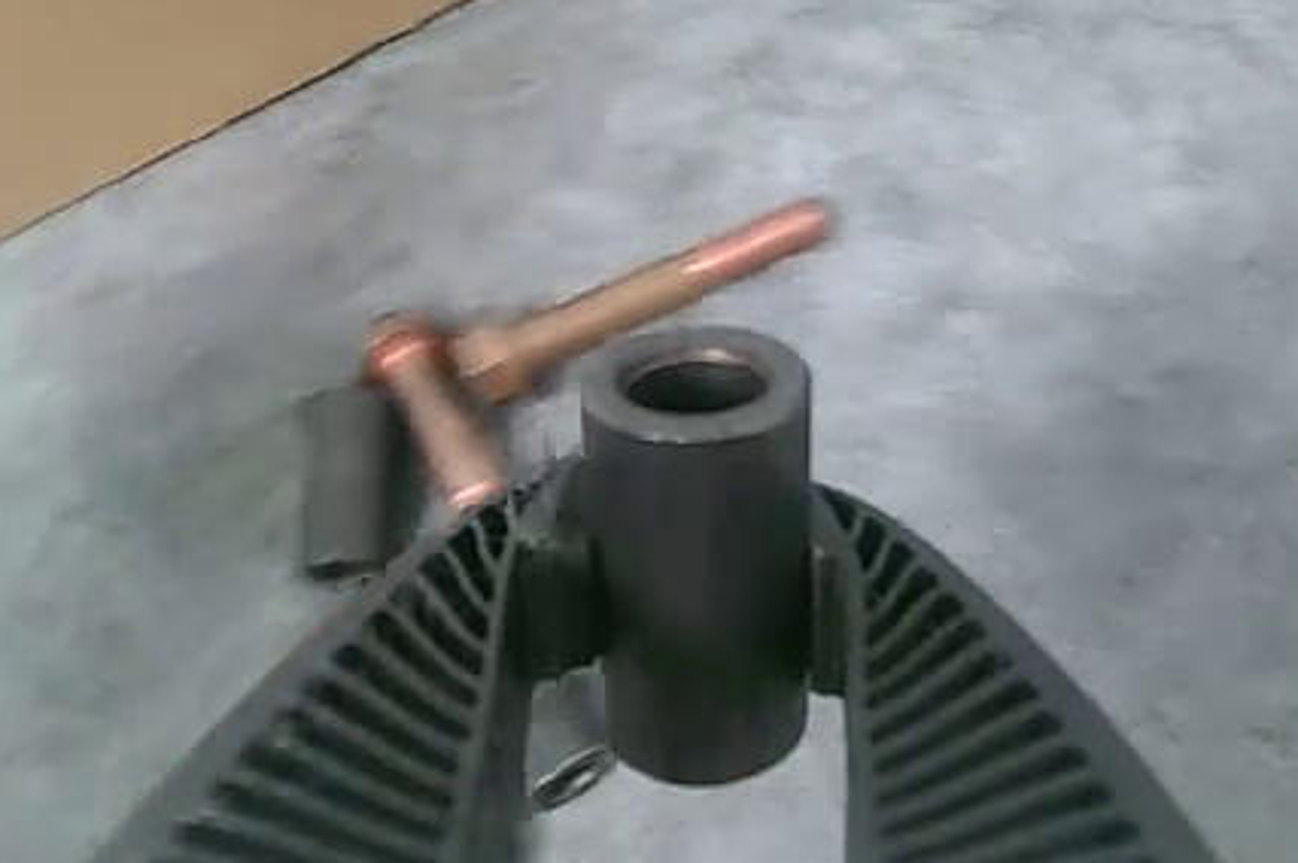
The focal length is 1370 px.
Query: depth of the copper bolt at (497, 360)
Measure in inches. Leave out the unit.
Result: 10.0
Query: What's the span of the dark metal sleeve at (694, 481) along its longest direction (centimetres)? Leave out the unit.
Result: 4.2
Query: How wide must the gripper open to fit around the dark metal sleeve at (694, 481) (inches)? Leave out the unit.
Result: 0.7
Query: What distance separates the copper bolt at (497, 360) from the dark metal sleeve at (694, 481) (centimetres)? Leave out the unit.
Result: 15.1
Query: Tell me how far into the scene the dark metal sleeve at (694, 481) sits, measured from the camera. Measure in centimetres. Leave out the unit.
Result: 11.1
